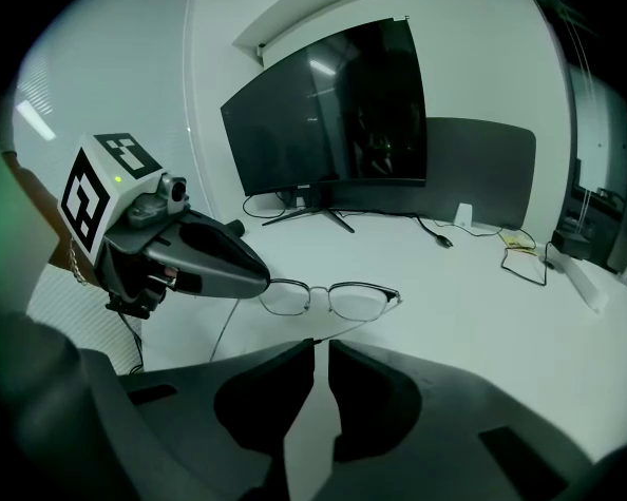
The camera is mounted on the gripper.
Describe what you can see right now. A pair of glasses is near the tip of a dark gripper with a marker-covered cube on it, on a white desk with a black monitor and some cables behind, while the dark jaws of my own gripper show at the bottom.
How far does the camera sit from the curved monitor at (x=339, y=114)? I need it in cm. Approximately 30.1 cm
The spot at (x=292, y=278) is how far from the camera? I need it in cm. Approximately 25.7 cm
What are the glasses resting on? The white desk
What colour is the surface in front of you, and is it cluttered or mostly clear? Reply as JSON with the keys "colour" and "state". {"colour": "white", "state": "mostly clear"}
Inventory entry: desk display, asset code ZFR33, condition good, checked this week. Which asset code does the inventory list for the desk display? ZFR33
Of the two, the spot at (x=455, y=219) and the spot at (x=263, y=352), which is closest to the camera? The spot at (x=263, y=352)
